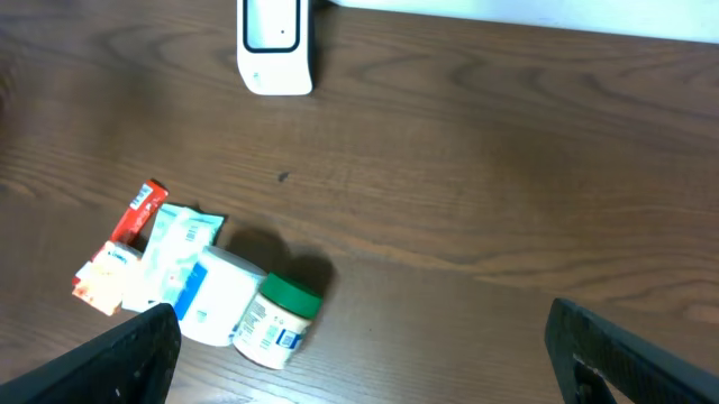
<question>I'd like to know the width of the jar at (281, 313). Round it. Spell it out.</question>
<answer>six centimetres</answer>
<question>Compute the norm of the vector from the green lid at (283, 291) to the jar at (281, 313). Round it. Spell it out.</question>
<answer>two centimetres</answer>
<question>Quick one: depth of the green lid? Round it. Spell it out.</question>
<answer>thirty-eight centimetres</answer>
